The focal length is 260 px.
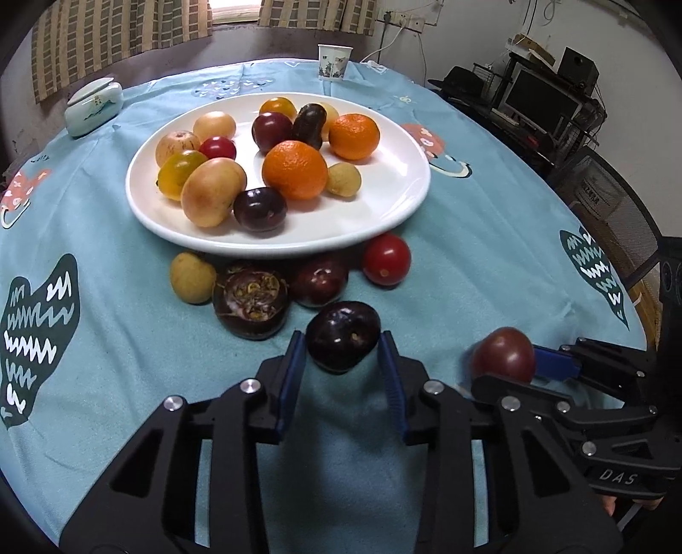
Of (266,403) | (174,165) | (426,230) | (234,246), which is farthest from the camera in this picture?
(426,230)

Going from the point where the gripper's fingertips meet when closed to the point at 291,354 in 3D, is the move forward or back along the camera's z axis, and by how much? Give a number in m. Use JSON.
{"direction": "back", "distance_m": 0.032}

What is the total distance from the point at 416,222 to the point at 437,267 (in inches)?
1.75

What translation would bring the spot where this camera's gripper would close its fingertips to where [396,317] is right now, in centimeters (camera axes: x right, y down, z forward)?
(3.2, -0.8, 1.7)

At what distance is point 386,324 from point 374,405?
0.153ft

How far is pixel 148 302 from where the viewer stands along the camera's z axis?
0.124m

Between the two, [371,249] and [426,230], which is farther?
[426,230]

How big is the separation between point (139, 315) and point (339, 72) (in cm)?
54.9

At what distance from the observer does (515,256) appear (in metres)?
0.197

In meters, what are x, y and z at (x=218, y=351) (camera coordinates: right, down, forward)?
(-0.061, 0.041, 0.117)

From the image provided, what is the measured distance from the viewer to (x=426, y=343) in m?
0.139

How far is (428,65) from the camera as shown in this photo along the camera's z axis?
3.281ft

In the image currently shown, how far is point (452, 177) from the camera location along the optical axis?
0.259 metres

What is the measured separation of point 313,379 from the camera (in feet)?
0.387

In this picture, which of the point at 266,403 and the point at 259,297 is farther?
the point at 259,297

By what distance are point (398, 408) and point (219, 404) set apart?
57 millimetres

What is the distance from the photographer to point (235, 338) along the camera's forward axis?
0.123 meters

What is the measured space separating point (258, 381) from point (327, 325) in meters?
0.041

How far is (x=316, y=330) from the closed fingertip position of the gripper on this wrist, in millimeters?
23

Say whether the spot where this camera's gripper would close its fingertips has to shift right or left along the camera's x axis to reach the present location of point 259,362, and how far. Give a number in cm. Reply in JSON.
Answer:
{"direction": "left", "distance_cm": 3.9}

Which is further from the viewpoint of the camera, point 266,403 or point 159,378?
point 159,378

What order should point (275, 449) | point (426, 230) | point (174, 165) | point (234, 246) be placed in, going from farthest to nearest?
1. point (426, 230)
2. point (174, 165)
3. point (234, 246)
4. point (275, 449)

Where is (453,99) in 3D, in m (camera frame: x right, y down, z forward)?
(0.554, -0.840, 1.001)

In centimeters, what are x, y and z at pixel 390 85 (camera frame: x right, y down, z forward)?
(10.8, -40.5, 46.2)

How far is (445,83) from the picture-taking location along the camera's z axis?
975 millimetres

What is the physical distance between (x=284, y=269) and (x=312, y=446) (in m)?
0.090

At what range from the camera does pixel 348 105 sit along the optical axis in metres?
0.262
